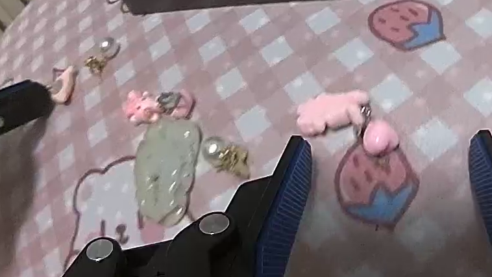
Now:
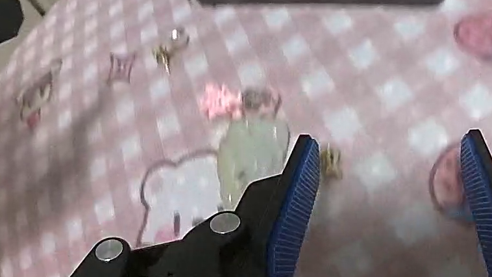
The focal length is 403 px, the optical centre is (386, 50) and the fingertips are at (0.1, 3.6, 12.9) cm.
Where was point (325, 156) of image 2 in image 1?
[231, 156]
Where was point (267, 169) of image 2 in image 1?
[178, 171]
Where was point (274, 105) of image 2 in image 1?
[188, 108]
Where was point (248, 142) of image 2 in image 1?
[161, 146]
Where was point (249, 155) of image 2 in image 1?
[162, 159]
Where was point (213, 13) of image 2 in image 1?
[142, 21]
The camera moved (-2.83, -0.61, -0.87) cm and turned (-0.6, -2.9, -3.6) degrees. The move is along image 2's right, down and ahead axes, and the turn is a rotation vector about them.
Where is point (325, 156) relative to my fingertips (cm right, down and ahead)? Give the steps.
Match in image 1: (231, 156)
Lens distortion: too large to triangulate
Depth ≈ 14.9 cm
Right of the camera = (x − centre x) × depth ÷ focal length = (325 − 386) × 14.9 ÷ 403 = -2.3 cm
Down from the camera = (y − centre y) × depth ÷ focal length = (156 − 50) × 14.9 ÷ 403 = 3.9 cm
Offset = (right, down, depth) − fingertips = (-2.3, 3.9, 14.9) − (0.1, 3.6, 12.9) = (-2.4, 0.3, 2.0) cm
Would closing now pinch that exact spot? no
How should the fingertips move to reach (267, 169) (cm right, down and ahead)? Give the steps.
Match in image 1: (178, 171)
Lens distortion: too large to triangulate
Depth ≈ 14.1 cm
Right of the camera ≈ -4.5 cm
Down from the camera ≈ 4.4 cm
Offset = (right, down, depth) − fingertips = (-4.5, 4.4, 14.1) − (0.1, 3.6, 12.9) = (-4.6, 0.8, 1.2) cm
Would closing now pinch that exact spot? maybe
